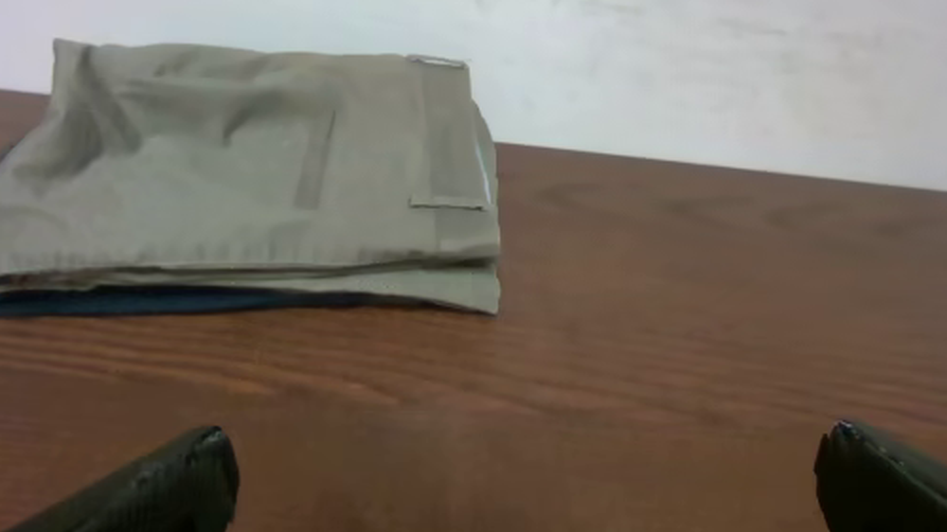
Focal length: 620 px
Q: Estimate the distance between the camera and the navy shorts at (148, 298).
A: Somewhere near 0.344 meters.
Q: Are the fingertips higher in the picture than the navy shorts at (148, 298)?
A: No.
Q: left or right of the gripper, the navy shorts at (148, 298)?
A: My answer: left.
